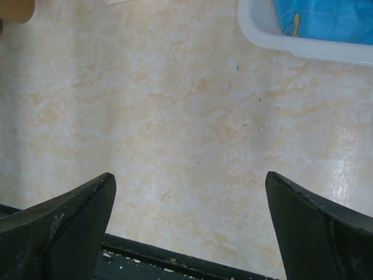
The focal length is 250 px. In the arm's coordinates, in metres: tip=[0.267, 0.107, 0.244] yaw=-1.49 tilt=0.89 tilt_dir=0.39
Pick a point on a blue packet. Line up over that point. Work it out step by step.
Blue packet: pixel (358, 20)
Where the gripper would land: (248, 151)
Gap right in the image: about 0.122 m
Gap up in the image: about 0.147 m
Image right, in the arm's axes = (cos(yaw), sin(yaw)) = (cos(-1.49), sin(-1.49)) = (0.081, -0.997)
Image up, in the arm's axes = (-sin(yaw), cos(yaw)) = (0.997, 0.081)
Move = gap right * image right + gap up * image up = 0.122 * (0.081, -0.997) + 0.147 * (0.997, 0.081) = (0.156, -0.110) m
Goal = tip + move = (0.267, 0.107) + (0.156, -0.110) = (0.423, -0.003) m
Length of the move = sqrt(0.156^2 + (-0.110)^2) = 0.191 m
Lined up before moving (within 0.02 m)? 0.191 >= 0.02, so no
